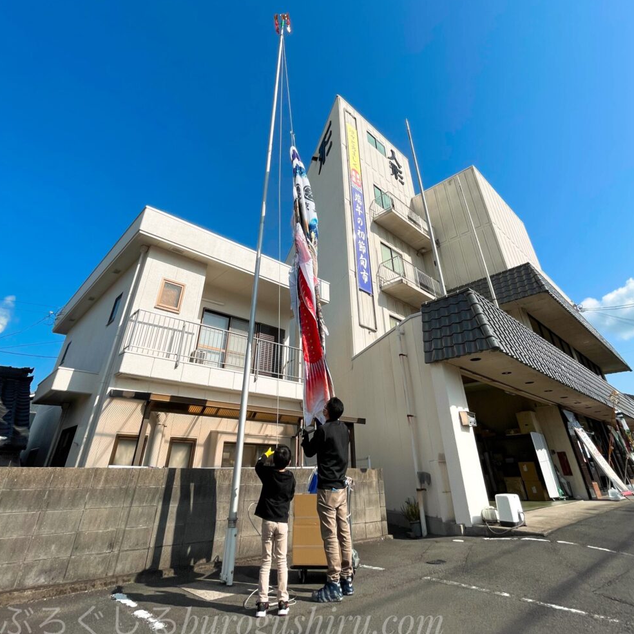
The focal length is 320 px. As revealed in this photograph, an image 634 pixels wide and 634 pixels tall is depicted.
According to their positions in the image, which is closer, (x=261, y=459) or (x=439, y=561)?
(x=261, y=459)

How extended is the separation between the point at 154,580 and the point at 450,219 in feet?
59.3

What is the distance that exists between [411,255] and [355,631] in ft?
51.8

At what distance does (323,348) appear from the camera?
5.62m

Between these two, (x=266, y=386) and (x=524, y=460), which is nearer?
(x=266, y=386)

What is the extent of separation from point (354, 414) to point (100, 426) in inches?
268

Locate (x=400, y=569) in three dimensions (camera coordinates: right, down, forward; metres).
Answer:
(1.09, 3.29, 4.23)

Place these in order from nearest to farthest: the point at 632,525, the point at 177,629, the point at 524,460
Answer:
the point at 177,629 < the point at 632,525 < the point at 524,460

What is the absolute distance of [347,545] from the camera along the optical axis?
3.34 meters

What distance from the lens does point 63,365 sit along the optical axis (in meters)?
10.6

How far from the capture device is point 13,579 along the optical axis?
10.7 feet

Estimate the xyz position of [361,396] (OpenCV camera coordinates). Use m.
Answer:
(1.41, 2.48, 10.15)

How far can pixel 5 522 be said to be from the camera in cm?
331

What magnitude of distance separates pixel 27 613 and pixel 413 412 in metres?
7.06

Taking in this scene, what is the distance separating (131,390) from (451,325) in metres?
7.11

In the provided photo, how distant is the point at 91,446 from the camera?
6.39 meters

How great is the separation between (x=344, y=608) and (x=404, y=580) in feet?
3.75

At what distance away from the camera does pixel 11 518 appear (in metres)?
3.34

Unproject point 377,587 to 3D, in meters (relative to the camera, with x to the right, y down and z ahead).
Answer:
(0.66, 2.96, 3.56)

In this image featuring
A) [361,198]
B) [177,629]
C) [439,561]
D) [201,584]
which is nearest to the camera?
[177,629]

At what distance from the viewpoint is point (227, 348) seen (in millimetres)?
8856

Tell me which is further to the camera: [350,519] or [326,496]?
[350,519]

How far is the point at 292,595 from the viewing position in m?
3.41
